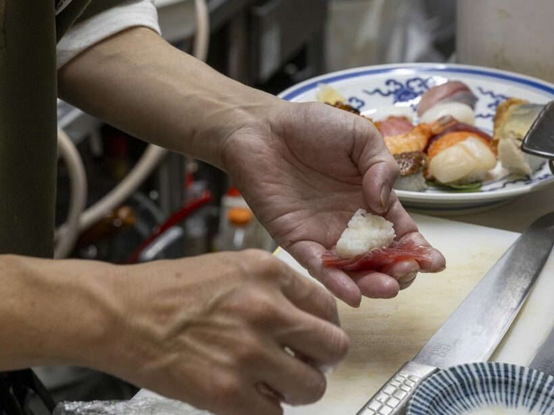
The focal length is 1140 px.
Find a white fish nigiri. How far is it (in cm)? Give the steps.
Location: (462, 162)
Endpoints: (428, 172), (494, 154)
Size in the image = √((494 - 428)² + (172 - 154)²) = 68 px
Physical size ≈ 5.2 cm
Distance from the camera = focal length × physical size / size in the image = 1140 × 5.2 / 68 = 87.2 cm
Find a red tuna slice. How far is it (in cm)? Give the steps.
Location: (379, 256)
Endpoints: (324, 264), (430, 249)
Size in the image = √((430 - 324)² + (264 - 249)²) = 107 px
Physical size ≈ 7.0 cm
Distance from the camera = focal length × physical size / size in the image = 1140 × 7.0 / 107 = 74.6 cm
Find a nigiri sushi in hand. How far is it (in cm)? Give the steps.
Location: (371, 245)
Endpoints: (324, 253), (430, 248)
Size in the image = √((430 - 324)² + (253 - 248)²) = 106 px
Physical size ≈ 7.1 cm
Distance from the camera = focal length × physical size / size in the image = 1140 × 7.1 / 106 = 76.4 cm
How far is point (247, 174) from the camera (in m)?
0.801
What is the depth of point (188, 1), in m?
1.283
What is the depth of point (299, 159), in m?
0.808
